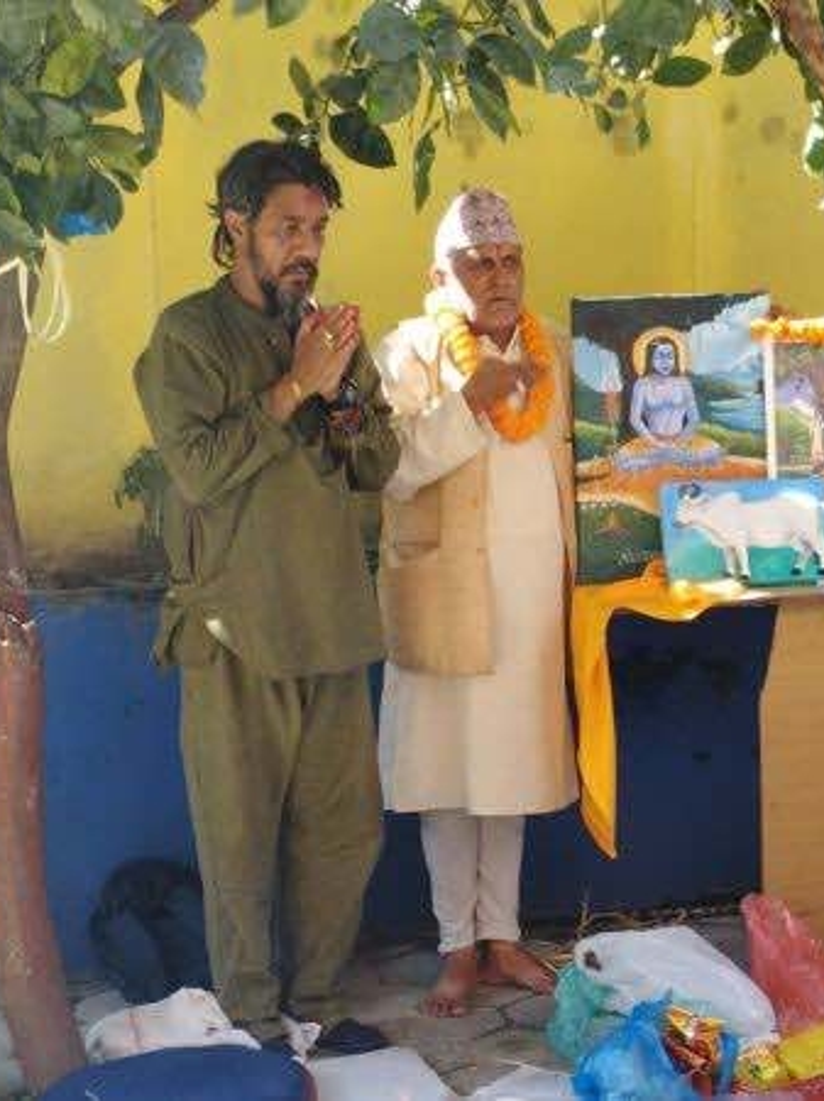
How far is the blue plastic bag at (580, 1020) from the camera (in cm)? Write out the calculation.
Edge pixels: (612, 988), (553, 1051)
Actual size ~ 18.7 cm
Apparent size = sqrt((612 - 553)**2 + (1051 - 988)**2) = 86 px
Focal length ~ 2030 px
Depth = focal length * actual size / apparent size = 2030 * 18.7 / 86 = 441.4 cm
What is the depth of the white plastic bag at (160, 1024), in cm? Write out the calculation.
Edge pixels: (88, 1055), (257, 1041)
Actual size ~ 35.2 cm
Apparent size = sqrt((257 - 88)**2 + (1055 - 1041)**2) = 170 px
Depth = focal length * actual size / apparent size = 2030 * 35.2 / 170 = 420.3 cm
